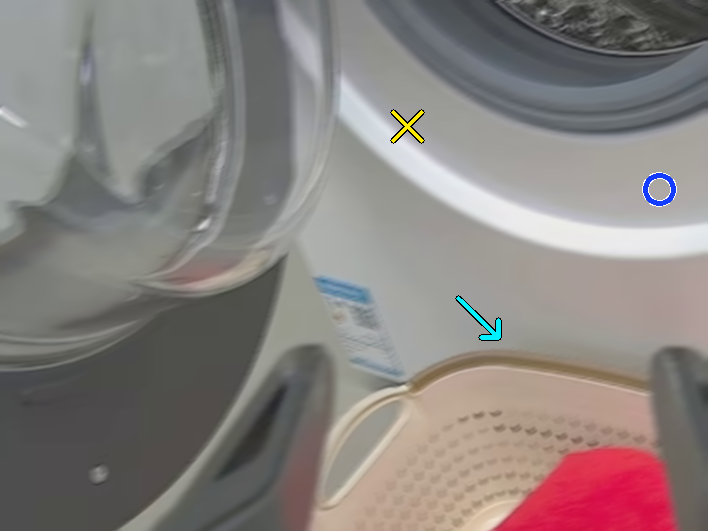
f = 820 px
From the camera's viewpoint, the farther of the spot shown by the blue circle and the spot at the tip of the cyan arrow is the spot at the tip of the cyan arrow.
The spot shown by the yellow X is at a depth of five hundred eighty millimetres.
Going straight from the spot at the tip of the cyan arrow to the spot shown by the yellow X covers one hundred seventy-four millimetres.
